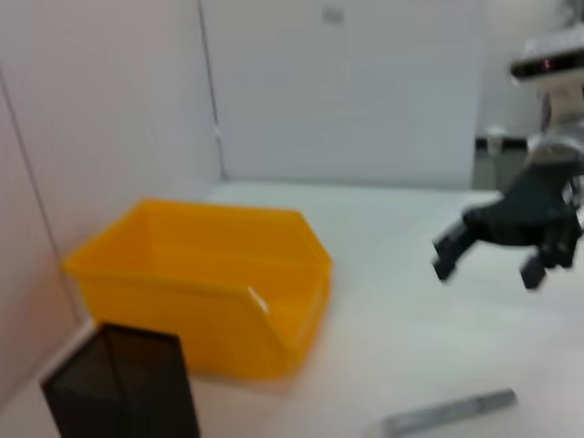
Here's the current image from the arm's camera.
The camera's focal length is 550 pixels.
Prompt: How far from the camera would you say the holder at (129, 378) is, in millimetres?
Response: 397 millimetres or so.

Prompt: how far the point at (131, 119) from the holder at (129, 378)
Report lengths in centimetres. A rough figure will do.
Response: It's about 39 centimetres.

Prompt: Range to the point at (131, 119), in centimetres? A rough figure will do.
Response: Looks like 69 centimetres.

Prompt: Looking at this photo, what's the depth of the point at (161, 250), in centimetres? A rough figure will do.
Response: 63 centimetres from the camera.

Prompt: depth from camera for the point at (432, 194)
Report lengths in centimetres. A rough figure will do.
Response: I'd say 84 centimetres.

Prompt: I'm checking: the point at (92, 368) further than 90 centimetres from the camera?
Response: no

